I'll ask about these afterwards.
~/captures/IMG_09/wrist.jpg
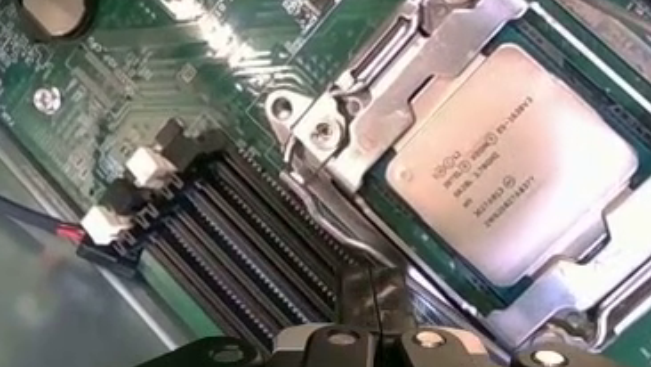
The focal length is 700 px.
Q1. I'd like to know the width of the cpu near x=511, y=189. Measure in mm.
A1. 43

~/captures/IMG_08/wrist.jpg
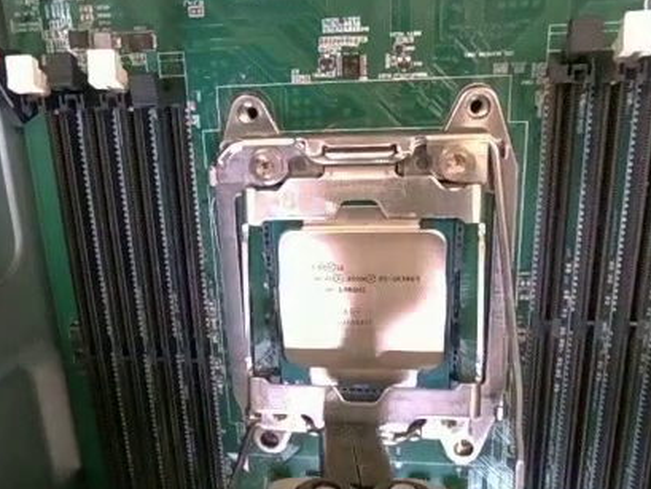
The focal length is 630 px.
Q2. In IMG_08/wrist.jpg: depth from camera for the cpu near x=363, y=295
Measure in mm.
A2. 160

